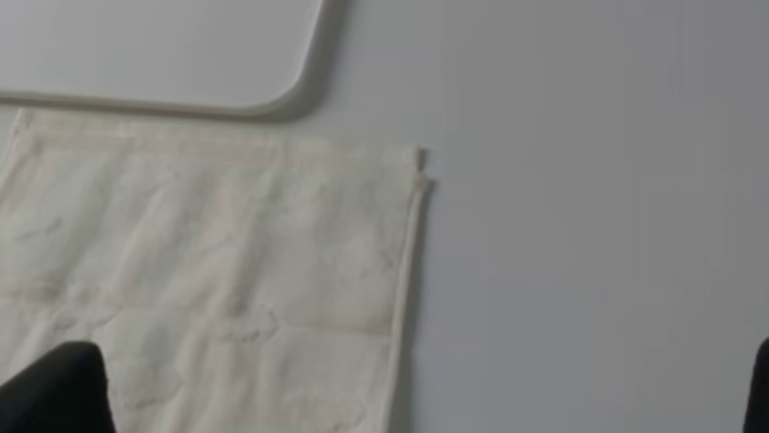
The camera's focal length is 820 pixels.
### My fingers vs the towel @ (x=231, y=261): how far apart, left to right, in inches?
Left by 3.3 inches.

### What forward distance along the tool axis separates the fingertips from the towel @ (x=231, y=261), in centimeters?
Approximately 28.5 centimeters.

